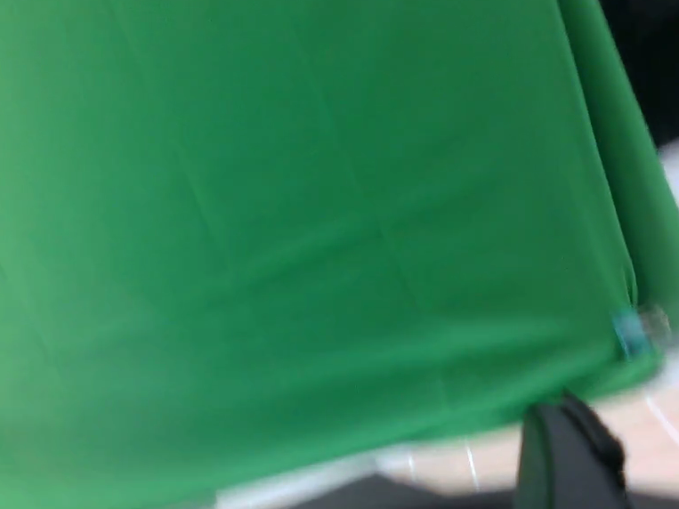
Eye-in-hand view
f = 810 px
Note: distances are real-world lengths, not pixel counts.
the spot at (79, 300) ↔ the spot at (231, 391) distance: 15.8 cm.
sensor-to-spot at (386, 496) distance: 59.7 cm.
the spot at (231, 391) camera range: 72.7 cm.
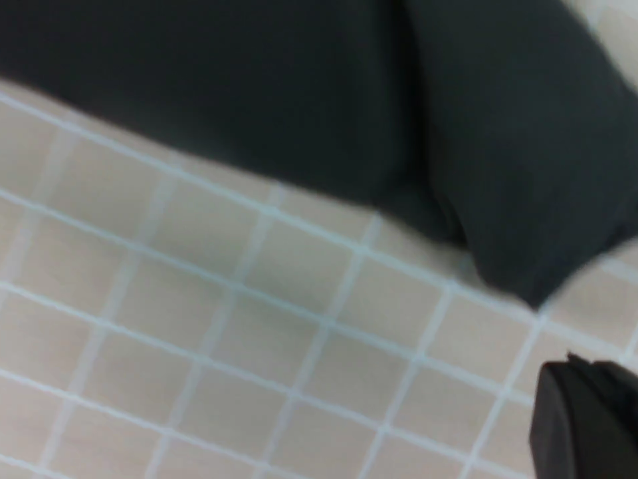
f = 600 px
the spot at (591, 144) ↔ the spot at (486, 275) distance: 7.3 cm.
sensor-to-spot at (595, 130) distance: 25.6 cm.
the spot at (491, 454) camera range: 29.1 cm.
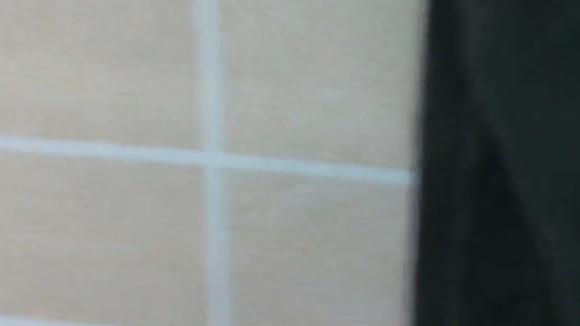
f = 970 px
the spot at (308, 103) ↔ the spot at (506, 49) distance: 3.8 cm.
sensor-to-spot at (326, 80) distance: 17.3 cm.
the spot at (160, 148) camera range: 18.3 cm.
